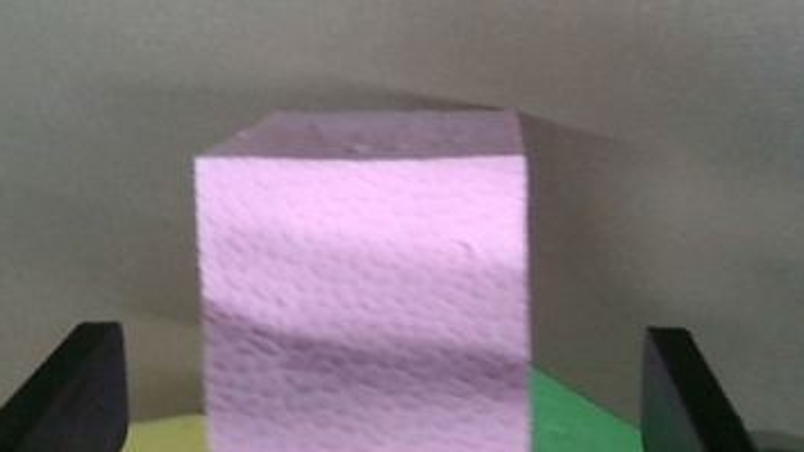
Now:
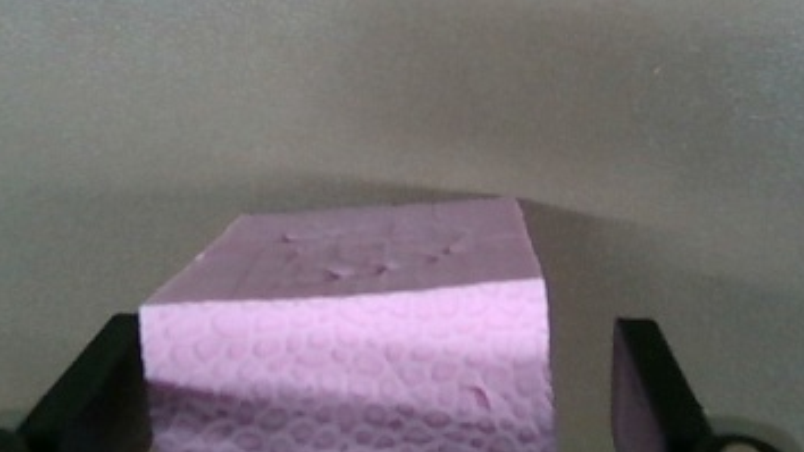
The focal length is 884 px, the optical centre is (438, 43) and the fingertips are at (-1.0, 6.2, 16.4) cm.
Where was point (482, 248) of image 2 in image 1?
[479, 139]
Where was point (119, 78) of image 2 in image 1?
out of view
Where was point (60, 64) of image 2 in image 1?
out of view
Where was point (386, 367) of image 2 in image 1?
[394, 221]
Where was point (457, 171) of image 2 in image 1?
[469, 88]
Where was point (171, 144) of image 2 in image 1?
[222, 47]
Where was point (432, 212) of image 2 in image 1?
[441, 116]
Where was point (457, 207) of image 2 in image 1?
[463, 114]
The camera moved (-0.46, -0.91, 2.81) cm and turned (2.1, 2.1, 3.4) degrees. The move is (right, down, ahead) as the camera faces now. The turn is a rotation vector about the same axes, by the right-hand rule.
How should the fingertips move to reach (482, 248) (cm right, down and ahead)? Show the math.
In image 1: (479, 139)
Lens distortion: small
With the camera's turn undone = (479, 139) rotated by (-2.1, -2.1, -3.4) degrees = (453, 170)
Shift in y = 170 - 248 = -78 px
Pixels from centre = 170 - 43 = 127 px
Depth = (focal length * move down - pixels from centre * move ahead) / shift = (884 * (-0.91) - 127 * 2.81) / (-78) = (-804.44 - 356.87) / (-78) = -1161.31 / (-78) = 14.9 cm
Right of the camera = (x - centre x) * depth / focal length = (482 - 438) * 14.9 / 884 = 0.7 cm
Down from the camera = (y - centre y) * depth / focal length = (248 - 43) * 14.9 / 884 = 3.5 cm
Offset = (right, down, depth) - fingertips = (0.7, 3.5, 14.9) - (-1.0, 6.2, 16.4) = (1.7, -2.7, -1.5) cm
If I closed now, would that point be between the fingertips? no
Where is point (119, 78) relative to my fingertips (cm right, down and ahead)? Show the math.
In image 1: out of view, so can't triangulate
Depth ~ 18.9 cm
Right of the camera = (x - centre x) * depth / focal length = (119 - 438) * 18.9 / 884 = -6.8 cm
Down from the camera = (y - centre y) * depth / focal length = (78 - 43) * 18.9 / 884 = 0.7 cm
Offset = (right, down, depth) - fingertips = (-6.8, 0.7, 18.9) - (-1.0, 6.2, 16.4) = (-5.8, -5.5, 2.5) cm
If I closed now, would that point be between the fingertips? no
